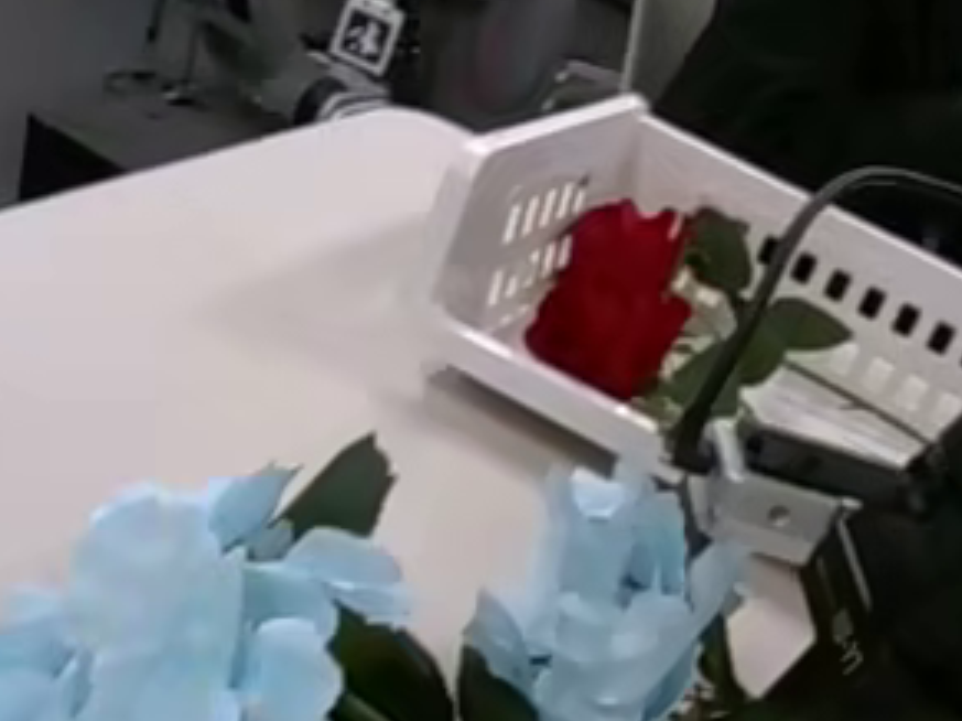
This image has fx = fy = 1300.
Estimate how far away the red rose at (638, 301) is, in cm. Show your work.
Actual size ~ 6.9 cm
Edges: (567, 269), (684, 323)
Size in pixels = sqrt((684 - 567)**2 + (323 - 269)**2) = 129 px
Depth = focal length * actual size / size in pixels = 1300 * 6.9 / 129 = 69.5 cm
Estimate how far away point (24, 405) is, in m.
0.547
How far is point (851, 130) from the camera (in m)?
1.176
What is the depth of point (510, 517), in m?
0.615
